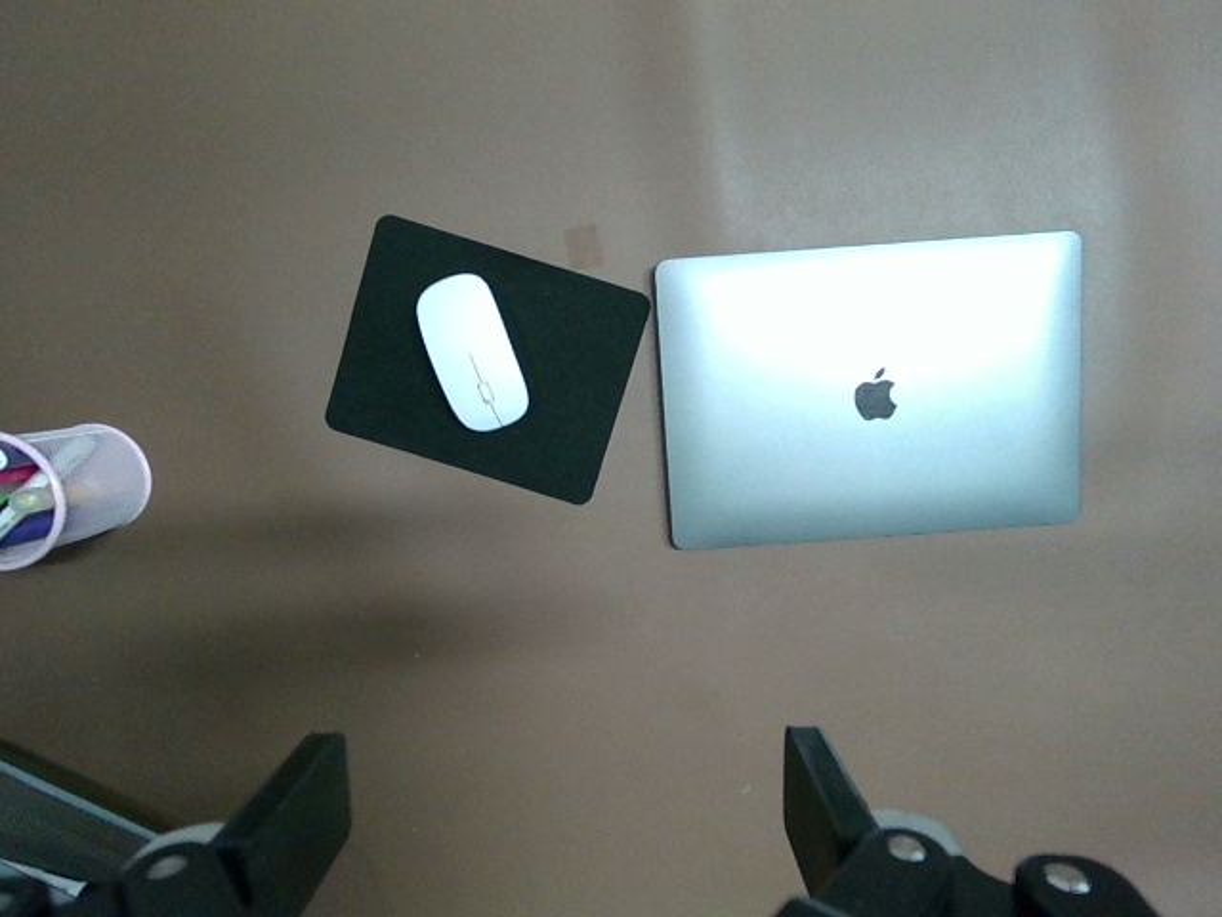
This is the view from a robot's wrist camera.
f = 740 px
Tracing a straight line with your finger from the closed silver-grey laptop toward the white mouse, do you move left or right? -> Left.
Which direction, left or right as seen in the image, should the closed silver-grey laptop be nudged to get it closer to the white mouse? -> Left.
